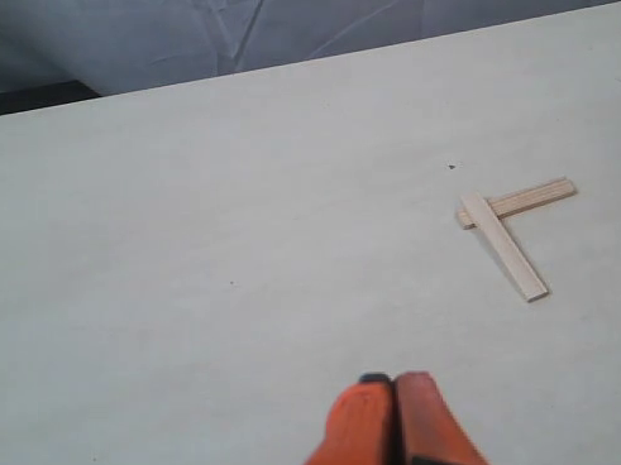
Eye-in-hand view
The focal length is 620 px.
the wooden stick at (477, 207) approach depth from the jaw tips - 0.41 m.
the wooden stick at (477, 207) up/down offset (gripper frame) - Down: 0.08 m.
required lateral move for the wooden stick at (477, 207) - Right.
